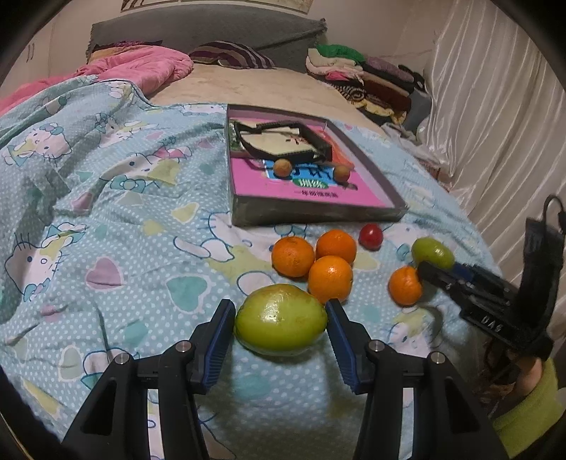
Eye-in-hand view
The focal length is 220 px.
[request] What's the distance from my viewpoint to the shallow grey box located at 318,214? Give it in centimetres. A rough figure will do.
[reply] 22 cm
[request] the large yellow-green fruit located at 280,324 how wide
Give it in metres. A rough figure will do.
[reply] 0.05 m
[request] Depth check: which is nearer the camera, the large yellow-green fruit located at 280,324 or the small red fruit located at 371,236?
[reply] the large yellow-green fruit
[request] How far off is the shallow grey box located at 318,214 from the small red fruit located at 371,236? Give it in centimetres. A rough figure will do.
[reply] 6 cm
